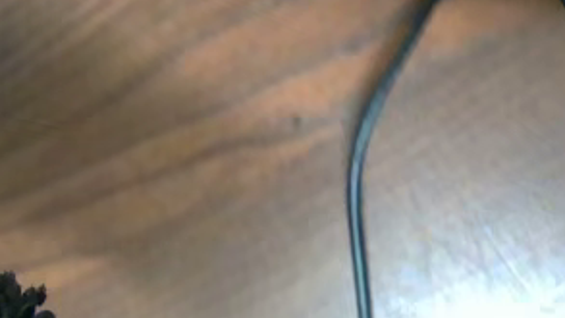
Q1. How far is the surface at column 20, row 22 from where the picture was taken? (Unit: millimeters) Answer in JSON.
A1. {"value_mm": 247}

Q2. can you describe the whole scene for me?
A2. a dark cable curves from the top down to the bottom edge, right of the middle, over a brown surface with a wood grain pattern. there's a bright shiny reflection in the bottom right and a bumpy black shape in the bottom left corner. the whole shot is pretty blurry.

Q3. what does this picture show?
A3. it's a blurry close-up of a dark cable lying across a brown wood-grain surface.

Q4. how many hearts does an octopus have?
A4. an octopus has three hearts.

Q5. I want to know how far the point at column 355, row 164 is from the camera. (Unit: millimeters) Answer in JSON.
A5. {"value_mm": 214}

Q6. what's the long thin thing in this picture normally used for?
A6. it looks like a cable, which is normally used to carry power or data between devices.

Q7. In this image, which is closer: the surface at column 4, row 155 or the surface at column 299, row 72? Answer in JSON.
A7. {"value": "surface at column 299, row 72"}

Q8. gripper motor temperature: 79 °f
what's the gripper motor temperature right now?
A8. 79 °f

